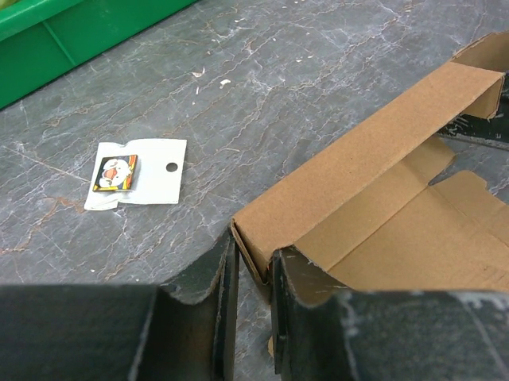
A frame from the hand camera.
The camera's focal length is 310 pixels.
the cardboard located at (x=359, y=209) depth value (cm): 19.5
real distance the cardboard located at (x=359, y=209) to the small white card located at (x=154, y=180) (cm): 13.4
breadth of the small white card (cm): 6.2
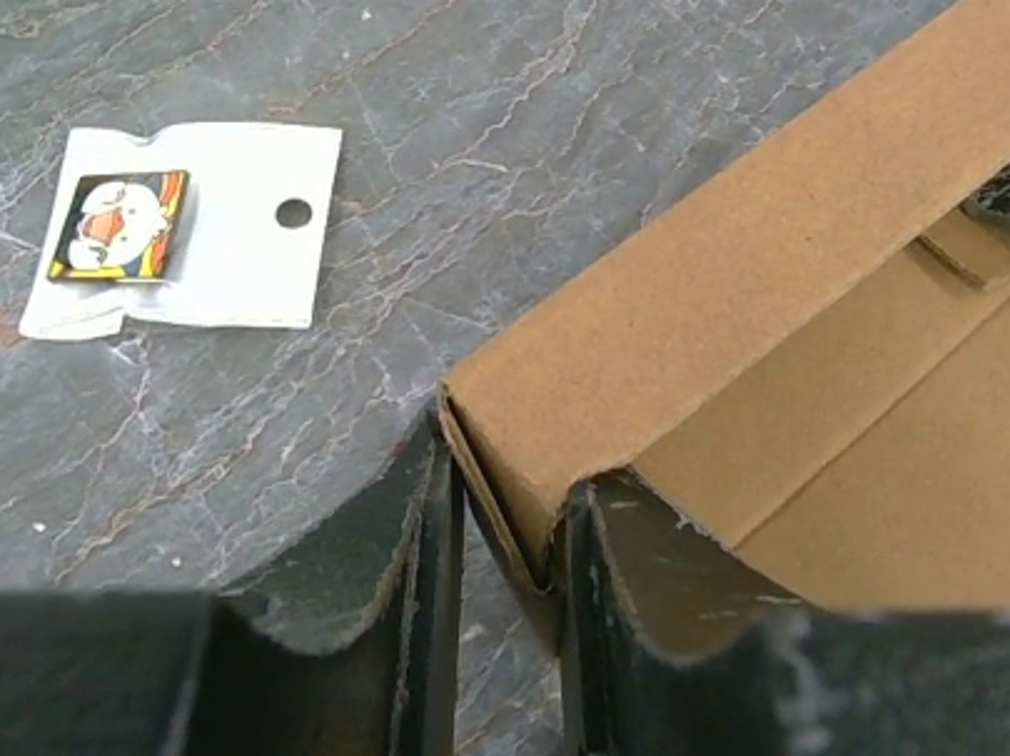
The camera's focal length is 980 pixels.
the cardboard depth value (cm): 19.1
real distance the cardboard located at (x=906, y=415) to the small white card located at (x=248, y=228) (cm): 14.1
